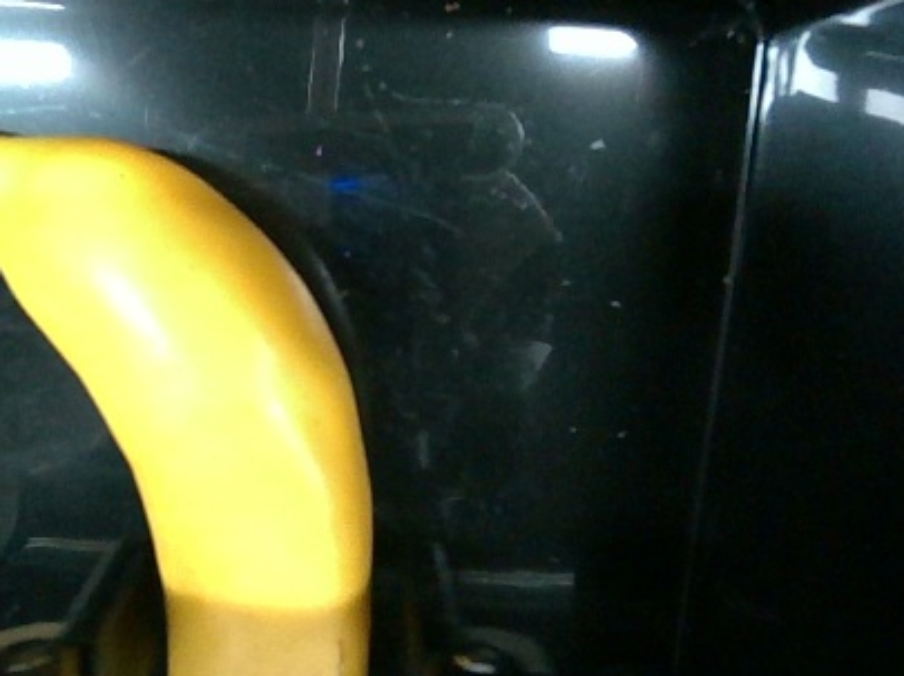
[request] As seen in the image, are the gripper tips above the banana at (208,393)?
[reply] No.
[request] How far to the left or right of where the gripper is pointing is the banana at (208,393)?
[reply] 0.7cm to the left, roughly.
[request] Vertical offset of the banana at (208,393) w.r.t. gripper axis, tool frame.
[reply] Offset is 5.0cm up.
